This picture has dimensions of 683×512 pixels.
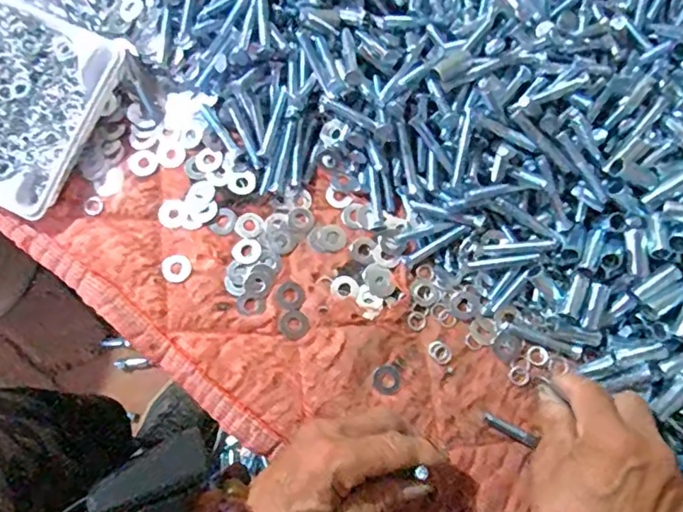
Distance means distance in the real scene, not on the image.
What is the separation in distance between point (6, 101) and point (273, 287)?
0.26 meters

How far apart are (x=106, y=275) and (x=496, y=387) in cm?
30.6

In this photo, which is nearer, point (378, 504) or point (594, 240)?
point (378, 504)

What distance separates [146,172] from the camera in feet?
1.48

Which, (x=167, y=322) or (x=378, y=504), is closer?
(x=378, y=504)

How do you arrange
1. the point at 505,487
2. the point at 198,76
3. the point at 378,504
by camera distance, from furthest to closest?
the point at 198,76 → the point at 505,487 → the point at 378,504

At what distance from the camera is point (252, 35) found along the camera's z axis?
42.3 centimetres

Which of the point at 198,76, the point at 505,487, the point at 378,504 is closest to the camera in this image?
the point at 378,504

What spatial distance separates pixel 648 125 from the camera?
15.74 inches

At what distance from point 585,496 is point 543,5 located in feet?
1.17

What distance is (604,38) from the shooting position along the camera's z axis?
1.397 ft

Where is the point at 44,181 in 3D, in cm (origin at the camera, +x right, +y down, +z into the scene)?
(-22.7, -5.7, 42.7)

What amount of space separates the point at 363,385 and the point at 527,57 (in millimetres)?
267

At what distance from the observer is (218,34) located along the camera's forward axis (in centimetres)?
43.5

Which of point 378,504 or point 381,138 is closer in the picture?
point 378,504

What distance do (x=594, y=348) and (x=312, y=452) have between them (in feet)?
0.73

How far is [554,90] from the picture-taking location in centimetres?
40.2

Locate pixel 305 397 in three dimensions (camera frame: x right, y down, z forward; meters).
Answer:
(-0.026, 0.103, 0.407)

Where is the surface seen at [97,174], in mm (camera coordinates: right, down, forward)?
(-197, -66, 451)

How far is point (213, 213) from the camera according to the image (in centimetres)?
44.2

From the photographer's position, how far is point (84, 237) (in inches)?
17.02

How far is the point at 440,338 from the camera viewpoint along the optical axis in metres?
0.42

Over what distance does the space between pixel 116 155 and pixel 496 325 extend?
1.085 ft
